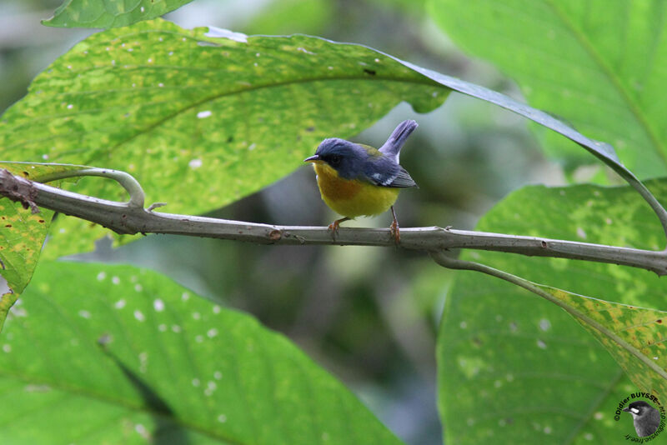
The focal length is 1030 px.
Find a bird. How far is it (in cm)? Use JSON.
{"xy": [362, 176], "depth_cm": 66.4}
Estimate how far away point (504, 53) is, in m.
0.66
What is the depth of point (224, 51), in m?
0.54
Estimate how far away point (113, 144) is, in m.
0.56
